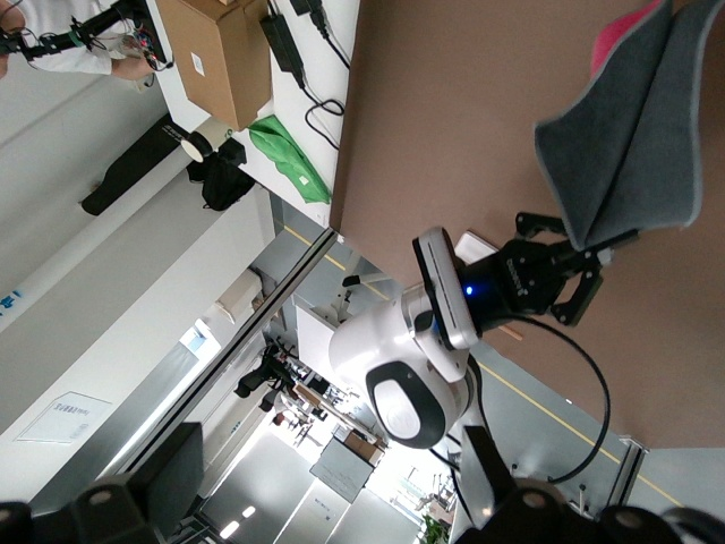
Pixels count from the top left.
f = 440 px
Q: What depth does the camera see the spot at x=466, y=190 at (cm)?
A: 92.8 cm
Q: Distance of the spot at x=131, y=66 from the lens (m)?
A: 1.511 m
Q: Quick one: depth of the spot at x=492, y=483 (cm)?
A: 11.3 cm
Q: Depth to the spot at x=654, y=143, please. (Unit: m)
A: 0.359 m
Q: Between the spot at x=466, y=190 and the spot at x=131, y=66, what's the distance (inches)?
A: 51.2 in
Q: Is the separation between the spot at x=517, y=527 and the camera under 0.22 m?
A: yes
